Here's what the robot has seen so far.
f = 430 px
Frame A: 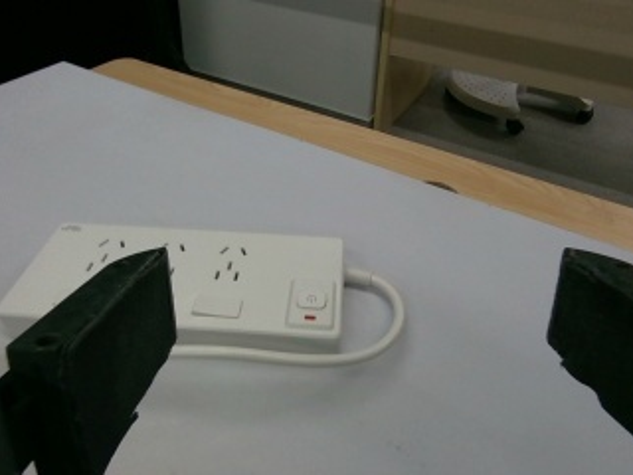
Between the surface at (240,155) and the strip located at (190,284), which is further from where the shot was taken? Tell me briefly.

The surface at (240,155) is farther.

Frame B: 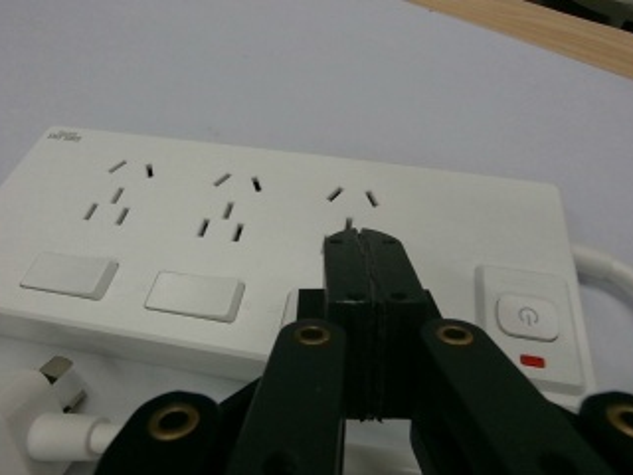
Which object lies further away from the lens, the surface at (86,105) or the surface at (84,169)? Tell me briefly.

The surface at (86,105) is deeper.

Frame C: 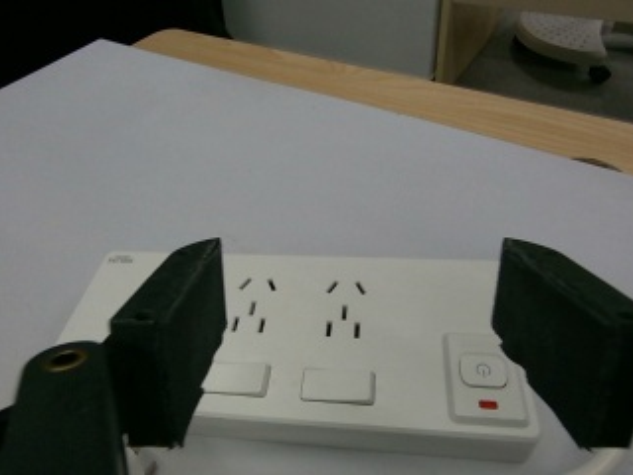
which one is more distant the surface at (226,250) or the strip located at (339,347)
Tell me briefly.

The surface at (226,250), I'd say.

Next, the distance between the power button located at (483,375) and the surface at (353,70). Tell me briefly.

roughly 0.363 metres

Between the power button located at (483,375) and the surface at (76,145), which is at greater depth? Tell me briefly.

The surface at (76,145), by depth.

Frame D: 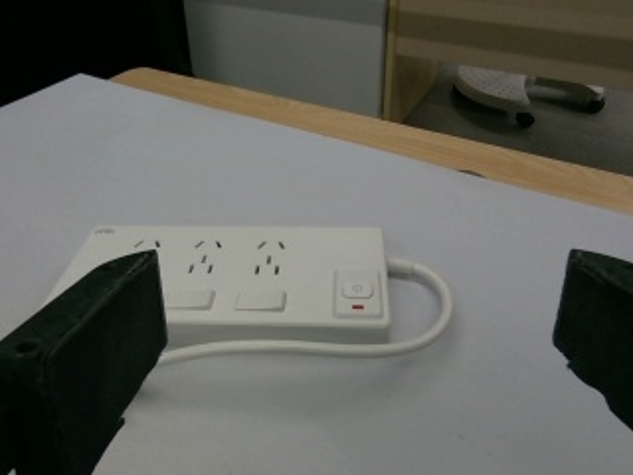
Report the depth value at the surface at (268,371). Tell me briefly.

That's 0.250 metres.

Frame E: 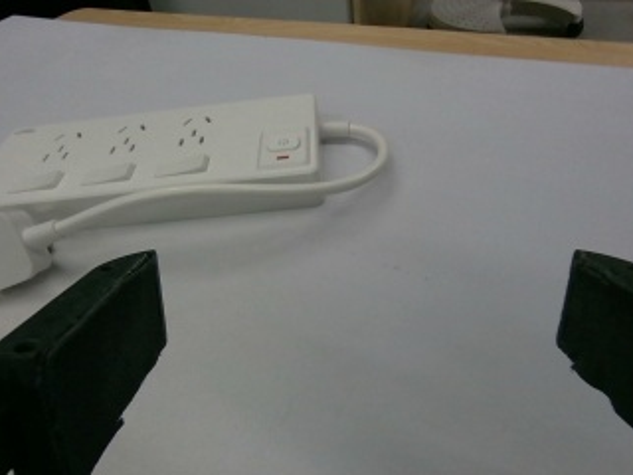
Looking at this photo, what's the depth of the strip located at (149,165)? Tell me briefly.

Looks like 0.248 metres.

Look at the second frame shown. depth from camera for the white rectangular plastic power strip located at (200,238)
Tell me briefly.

0.149 metres from the camera.

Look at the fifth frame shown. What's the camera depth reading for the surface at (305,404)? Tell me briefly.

About 0.165 metres.

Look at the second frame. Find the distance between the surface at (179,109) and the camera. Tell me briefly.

It's roughly 0.229 metres from the lens.

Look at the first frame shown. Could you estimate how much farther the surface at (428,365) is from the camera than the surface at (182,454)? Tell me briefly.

The gap is 0.039 metres.

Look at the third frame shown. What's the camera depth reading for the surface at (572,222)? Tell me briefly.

It's roughly 0.252 metres from the lens.

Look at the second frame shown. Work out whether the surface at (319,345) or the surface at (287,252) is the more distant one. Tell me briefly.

The more distant is the surface at (287,252).

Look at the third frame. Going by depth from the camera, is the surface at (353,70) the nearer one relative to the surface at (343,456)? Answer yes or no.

No.

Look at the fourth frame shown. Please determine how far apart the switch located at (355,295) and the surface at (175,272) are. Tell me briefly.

roughly 0.118 metres

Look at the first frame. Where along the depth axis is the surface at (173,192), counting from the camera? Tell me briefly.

0.390 metres or so.

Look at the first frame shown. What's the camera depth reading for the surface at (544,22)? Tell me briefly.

Estimated at 1.161 metres.

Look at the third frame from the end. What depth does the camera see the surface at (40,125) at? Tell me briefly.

It's about 0.398 metres away.

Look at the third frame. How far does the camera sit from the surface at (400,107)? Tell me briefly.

It's roughly 0.390 metres from the lens.

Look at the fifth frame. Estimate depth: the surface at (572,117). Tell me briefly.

Looks like 0.273 metres.

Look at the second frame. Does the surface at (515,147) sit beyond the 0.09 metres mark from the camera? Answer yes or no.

Yes.

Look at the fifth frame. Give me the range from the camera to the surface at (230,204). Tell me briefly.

0.241 metres from the camera.

